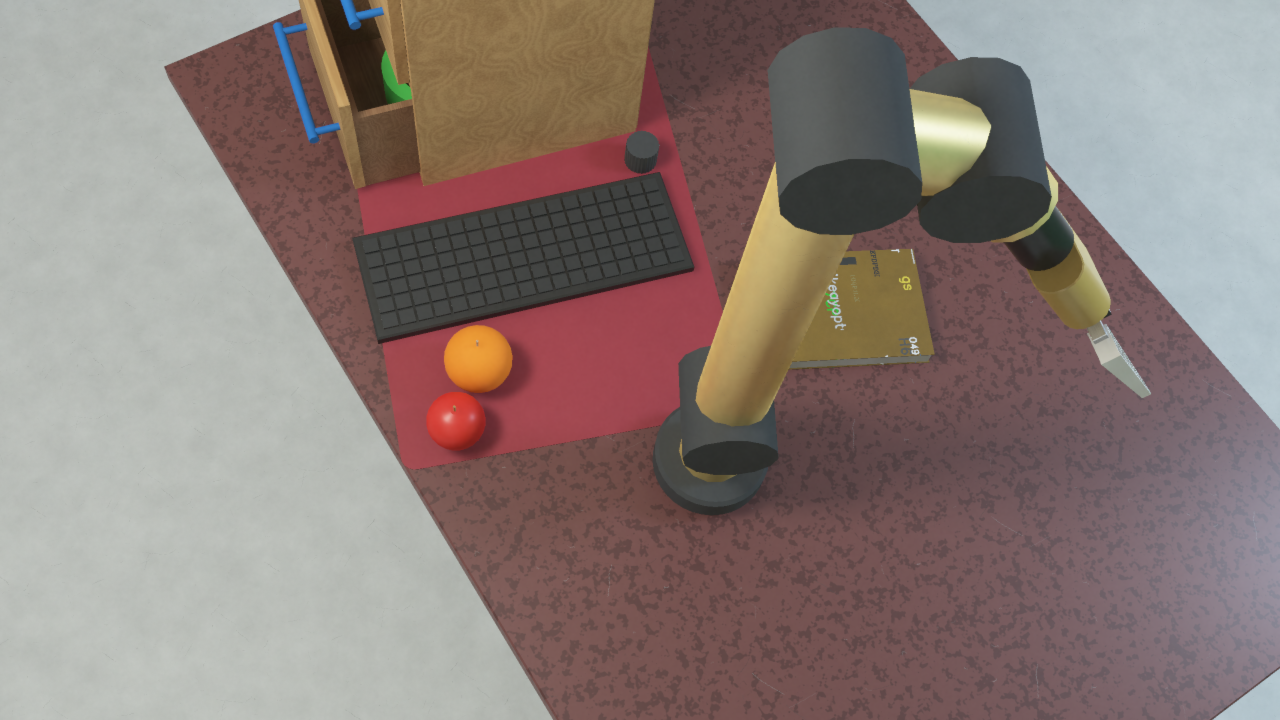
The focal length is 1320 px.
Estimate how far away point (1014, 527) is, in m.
1.397
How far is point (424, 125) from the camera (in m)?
1.410
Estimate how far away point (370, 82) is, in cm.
155.3
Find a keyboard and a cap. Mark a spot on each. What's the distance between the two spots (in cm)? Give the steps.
Keyboard: at (520, 256), depth ≈ 146.5 cm
Cap: at (641, 152), depth ≈ 151.8 cm
Gap in the image plane ≈ 18.2 cm
Depth gap = 151.8 − 146.5 = 5.3 cm
Straight-line distance = √(gap in the image plane² + depth gap²) = √(18.2² + 5.3²) = 19.0 cm
